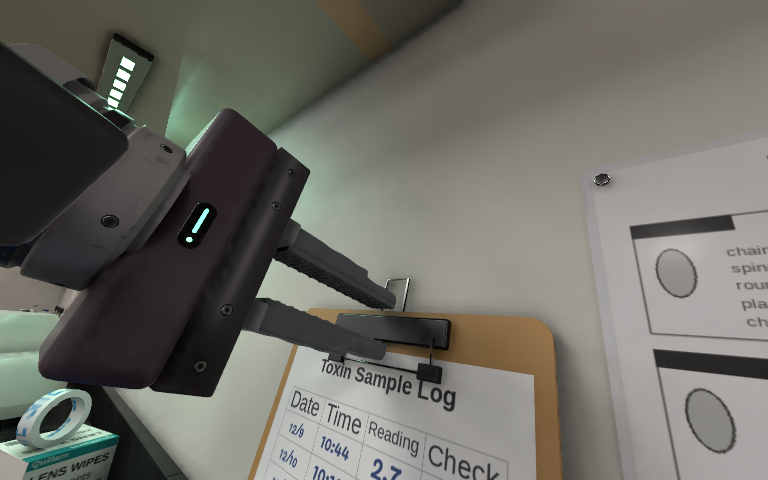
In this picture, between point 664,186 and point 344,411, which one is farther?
point 344,411

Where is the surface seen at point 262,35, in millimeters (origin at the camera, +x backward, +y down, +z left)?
(-334, -246, 146)

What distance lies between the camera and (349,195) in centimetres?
31.6

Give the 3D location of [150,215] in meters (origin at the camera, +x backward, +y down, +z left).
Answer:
(-0.091, -0.008, 0.077)

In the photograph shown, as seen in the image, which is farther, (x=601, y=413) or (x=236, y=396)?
(x=236, y=396)

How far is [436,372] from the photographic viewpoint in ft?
0.566

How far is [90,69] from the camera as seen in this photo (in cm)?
40.2

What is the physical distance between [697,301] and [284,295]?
347mm

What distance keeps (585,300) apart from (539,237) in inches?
1.74

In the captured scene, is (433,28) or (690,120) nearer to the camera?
(690,120)

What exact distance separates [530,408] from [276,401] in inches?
8.49

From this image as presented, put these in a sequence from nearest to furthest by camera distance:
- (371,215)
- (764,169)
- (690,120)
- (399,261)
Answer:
1. (764,169)
2. (690,120)
3. (399,261)
4. (371,215)

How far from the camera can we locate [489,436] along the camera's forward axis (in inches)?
5.70

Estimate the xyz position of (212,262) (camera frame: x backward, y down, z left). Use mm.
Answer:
(-108, 9, 67)

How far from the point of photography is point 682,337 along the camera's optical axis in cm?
12.7

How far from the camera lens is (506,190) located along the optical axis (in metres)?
0.201

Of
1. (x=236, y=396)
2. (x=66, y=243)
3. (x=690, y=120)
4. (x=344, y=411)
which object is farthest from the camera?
(x=236, y=396)

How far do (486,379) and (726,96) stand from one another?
0.192 m

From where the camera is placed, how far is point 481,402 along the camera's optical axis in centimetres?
15.4

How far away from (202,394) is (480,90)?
10.83 inches

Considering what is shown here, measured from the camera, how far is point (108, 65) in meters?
0.378

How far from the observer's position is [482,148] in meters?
0.223
